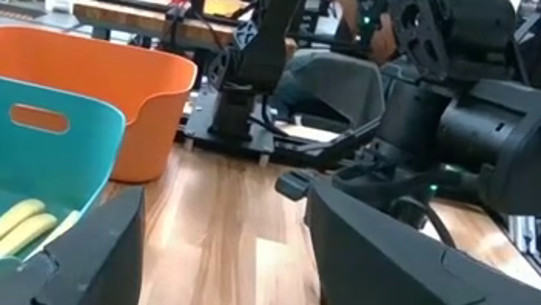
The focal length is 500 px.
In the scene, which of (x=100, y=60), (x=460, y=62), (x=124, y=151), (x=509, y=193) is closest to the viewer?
(x=509, y=193)

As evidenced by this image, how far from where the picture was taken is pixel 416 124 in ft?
1.245

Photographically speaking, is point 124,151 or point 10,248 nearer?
point 10,248

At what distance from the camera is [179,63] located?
64.9 cm

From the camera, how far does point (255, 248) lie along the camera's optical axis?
51.5 centimetres

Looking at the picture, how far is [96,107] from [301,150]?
35.3 cm

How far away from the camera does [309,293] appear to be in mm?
473

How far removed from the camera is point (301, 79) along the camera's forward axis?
1.985 metres

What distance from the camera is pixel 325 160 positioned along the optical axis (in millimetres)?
733

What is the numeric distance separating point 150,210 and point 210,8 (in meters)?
1.536

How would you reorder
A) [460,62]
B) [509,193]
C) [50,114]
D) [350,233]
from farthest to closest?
[50,114], [460,62], [509,193], [350,233]

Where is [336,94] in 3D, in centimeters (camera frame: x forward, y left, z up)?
(192.6, -23.9, 21.8)

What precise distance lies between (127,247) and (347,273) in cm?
3.8

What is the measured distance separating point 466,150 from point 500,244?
1.193ft

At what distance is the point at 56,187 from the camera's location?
47.0 cm

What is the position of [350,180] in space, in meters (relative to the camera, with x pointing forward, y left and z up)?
(0.393, -0.058, -0.021)

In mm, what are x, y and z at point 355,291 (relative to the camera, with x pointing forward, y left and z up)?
(89, -14, -24)

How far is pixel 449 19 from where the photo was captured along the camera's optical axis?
366 millimetres

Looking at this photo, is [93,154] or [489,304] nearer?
[489,304]

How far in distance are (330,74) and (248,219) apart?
1425mm

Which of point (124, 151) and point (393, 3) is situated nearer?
point (393, 3)

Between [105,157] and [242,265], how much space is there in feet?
0.540

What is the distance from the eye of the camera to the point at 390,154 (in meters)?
0.392
